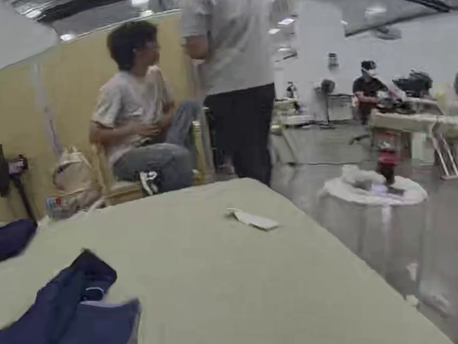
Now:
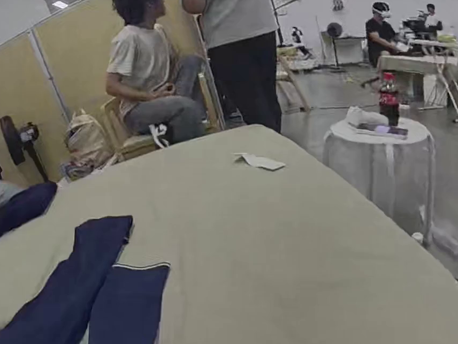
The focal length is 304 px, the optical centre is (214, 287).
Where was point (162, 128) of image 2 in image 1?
[152, 174]
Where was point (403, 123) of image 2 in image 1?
[399, 182]
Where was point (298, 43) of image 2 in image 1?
[292, 98]
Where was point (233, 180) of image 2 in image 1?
[222, 235]
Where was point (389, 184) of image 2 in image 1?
[382, 244]
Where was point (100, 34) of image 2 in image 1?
[98, 73]
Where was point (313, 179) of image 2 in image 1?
[309, 240]
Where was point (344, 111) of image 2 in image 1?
[336, 168]
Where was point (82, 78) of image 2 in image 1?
[77, 115]
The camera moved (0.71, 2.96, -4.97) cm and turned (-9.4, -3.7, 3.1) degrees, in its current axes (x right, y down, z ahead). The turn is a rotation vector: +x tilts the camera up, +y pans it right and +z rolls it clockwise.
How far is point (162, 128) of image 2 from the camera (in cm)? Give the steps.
In image 1: (152, 174)
Lens distortion: too large to triangulate
Depth by eye ~ 127.0 cm
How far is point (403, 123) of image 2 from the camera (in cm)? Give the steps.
In image 1: (399, 182)
Lens distortion: too large to triangulate
Depth by eye ~ 73.8 cm
